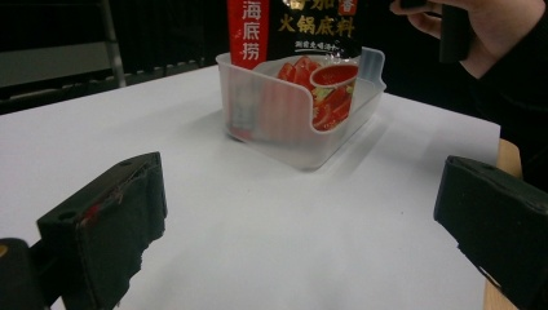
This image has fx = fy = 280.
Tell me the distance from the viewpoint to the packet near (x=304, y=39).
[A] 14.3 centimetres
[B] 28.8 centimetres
B
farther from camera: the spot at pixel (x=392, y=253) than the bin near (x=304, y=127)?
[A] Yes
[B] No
B
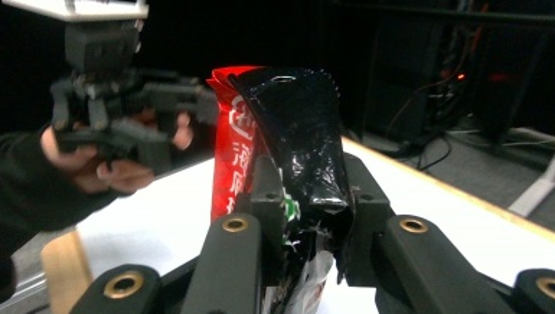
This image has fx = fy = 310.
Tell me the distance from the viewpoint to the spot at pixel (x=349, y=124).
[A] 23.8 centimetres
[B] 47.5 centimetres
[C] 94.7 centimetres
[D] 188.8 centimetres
D
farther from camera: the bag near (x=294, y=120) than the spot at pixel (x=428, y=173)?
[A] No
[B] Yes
A
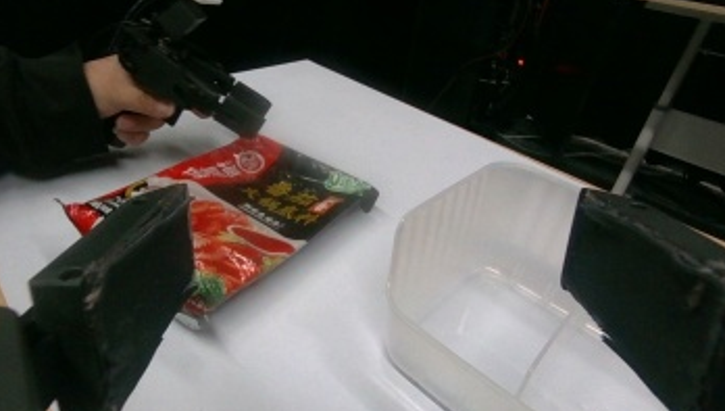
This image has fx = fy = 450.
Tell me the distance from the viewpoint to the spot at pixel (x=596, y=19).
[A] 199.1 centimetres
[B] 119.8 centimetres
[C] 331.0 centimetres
A
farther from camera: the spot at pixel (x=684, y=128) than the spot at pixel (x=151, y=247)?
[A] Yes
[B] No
A
